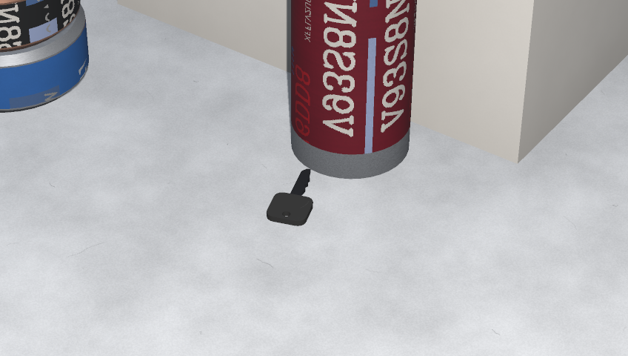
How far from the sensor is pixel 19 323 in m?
0.766

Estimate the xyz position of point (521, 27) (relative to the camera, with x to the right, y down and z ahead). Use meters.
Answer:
(0.098, -0.071, 0.818)

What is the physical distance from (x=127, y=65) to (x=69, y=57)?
0.045 m

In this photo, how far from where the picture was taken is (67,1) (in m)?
0.881

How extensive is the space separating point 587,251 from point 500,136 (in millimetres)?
83

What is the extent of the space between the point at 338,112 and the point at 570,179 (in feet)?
0.400

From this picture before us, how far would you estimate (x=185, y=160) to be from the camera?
2.832 feet

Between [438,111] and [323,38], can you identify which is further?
[438,111]

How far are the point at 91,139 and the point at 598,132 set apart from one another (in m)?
0.259

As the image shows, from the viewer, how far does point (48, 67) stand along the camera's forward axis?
34.80 inches

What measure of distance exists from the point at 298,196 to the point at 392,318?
9.4 centimetres

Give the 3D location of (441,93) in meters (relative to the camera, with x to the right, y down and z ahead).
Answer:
(0.064, -0.042, 0.869)

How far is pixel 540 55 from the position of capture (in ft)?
2.745

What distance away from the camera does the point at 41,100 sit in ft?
2.928

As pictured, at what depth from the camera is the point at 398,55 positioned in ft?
2.685

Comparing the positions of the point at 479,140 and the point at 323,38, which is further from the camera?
the point at 479,140

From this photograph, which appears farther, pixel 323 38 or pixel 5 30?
pixel 5 30

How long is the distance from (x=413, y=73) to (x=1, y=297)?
0.238m

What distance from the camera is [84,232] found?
0.817m

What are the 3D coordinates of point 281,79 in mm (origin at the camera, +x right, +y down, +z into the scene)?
(-18, -52, 921)

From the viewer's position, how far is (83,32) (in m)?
0.903
